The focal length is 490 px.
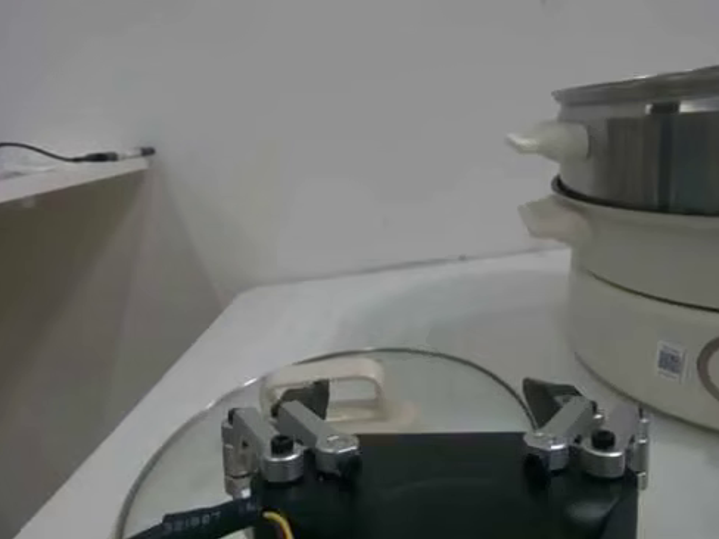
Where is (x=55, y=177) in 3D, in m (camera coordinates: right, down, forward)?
(-0.330, -0.100, 0.556)

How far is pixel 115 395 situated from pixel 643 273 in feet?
2.75

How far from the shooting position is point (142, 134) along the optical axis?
703 millimetres

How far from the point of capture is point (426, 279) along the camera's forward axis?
657 millimetres

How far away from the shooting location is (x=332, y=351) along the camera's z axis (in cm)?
50.4

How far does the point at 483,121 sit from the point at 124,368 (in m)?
0.69

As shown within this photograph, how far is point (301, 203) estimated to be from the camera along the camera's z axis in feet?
2.31

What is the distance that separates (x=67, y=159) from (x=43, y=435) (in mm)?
529

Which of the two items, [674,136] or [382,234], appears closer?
[674,136]

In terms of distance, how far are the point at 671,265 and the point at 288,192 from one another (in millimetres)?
528

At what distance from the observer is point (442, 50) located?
61.5 centimetres

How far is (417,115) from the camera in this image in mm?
645

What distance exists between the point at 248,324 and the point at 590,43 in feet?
1.82

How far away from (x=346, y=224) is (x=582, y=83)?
14.47 inches

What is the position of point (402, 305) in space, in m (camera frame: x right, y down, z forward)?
(0.054, 0.044, 0.582)

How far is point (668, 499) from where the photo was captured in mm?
252

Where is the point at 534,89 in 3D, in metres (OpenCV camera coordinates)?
(0.228, -0.235, 0.613)

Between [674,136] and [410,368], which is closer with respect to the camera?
[674,136]

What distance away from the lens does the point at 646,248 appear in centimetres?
28.0

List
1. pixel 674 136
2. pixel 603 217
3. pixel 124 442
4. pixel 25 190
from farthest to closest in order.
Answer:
1. pixel 25 190
2. pixel 124 442
3. pixel 603 217
4. pixel 674 136

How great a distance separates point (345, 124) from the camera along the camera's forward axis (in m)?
0.66

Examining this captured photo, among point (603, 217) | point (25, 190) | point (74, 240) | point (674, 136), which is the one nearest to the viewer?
point (674, 136)

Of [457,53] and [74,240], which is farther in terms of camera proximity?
[74,240]
